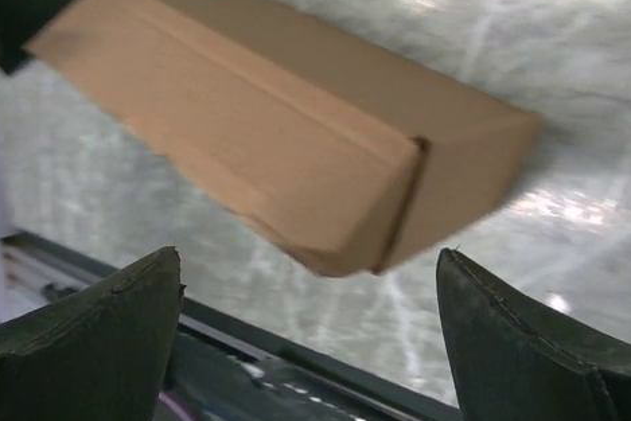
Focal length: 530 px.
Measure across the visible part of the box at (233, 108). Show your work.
Real size ≈ 20.5 cm
Edge pixels: (47, 27), (480, 217)
Size in the image = √((480 - 47)² + (217 - 27)²) = 473 px
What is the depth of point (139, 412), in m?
0.116
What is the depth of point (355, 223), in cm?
15.0
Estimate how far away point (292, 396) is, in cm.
36.7
